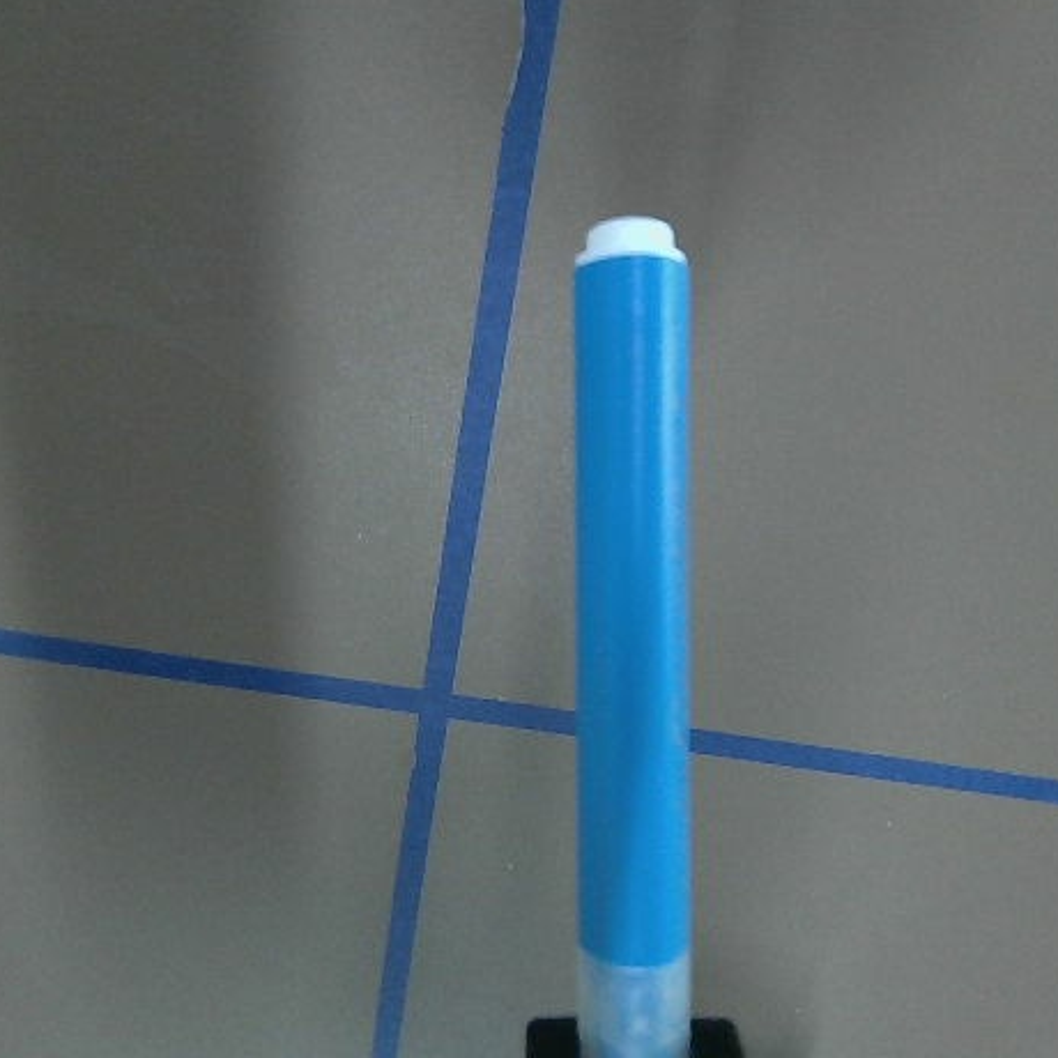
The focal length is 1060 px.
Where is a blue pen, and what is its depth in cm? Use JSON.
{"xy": [633, 286], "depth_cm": 12.0}
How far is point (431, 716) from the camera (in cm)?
36.3
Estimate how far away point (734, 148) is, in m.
0.29
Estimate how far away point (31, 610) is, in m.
0.35
